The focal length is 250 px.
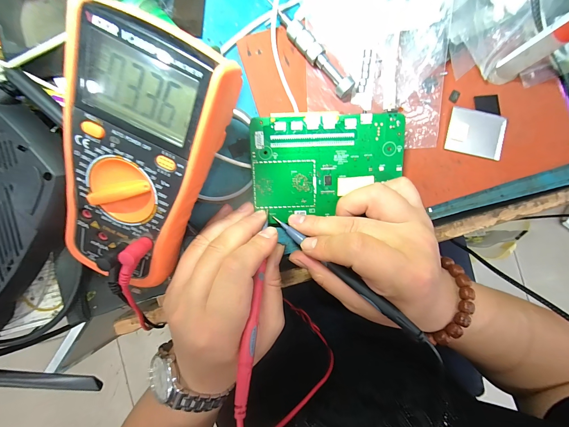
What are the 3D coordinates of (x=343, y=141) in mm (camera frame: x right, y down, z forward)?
(50, -60, 211)

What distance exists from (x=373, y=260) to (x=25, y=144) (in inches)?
10.16

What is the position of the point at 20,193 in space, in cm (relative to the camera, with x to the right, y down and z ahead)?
(-19.5, -1.5, 18.5)

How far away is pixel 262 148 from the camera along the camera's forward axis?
8.27 inches

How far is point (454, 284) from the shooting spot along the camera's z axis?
223 mm

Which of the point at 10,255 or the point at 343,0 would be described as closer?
the point at 10,255

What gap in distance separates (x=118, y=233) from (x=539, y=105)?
1.258 ft

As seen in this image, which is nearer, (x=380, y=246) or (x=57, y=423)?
(x=380, y=246)

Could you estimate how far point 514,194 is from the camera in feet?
0.795

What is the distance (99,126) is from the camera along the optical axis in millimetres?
149

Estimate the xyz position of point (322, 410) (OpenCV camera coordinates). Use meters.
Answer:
(0.036, 0.188, 0.240)

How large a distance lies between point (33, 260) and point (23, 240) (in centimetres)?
1.8

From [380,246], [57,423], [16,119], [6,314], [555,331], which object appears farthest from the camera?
[57,423]

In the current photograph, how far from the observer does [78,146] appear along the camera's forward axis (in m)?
0.156

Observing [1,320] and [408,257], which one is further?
[1,320]

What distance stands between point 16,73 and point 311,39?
224mm

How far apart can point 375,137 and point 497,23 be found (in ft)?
0.544

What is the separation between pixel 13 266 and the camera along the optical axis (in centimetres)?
19.0

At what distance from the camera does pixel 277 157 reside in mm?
212

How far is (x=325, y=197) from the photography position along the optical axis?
220 millimetres

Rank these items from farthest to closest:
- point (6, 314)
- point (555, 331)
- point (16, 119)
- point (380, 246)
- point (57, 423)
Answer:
point (57, 423) → point (555, 331) → point (6, 314) → point (16, 119) → point (380, 246)

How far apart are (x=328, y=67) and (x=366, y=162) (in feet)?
0.294

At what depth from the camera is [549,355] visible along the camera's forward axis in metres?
0.234
